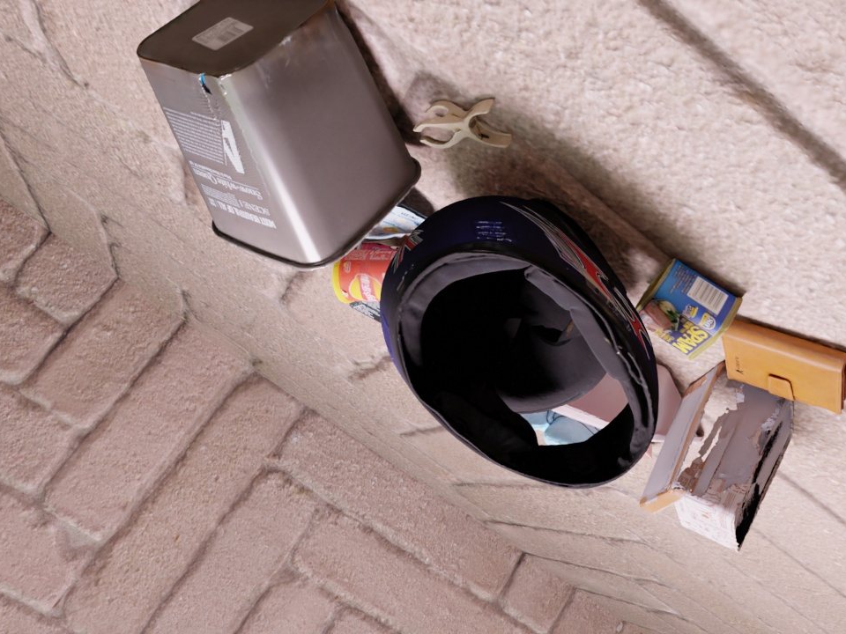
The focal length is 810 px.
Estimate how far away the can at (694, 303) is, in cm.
84.9
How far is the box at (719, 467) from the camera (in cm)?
96.9
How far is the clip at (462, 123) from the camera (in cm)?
79.9
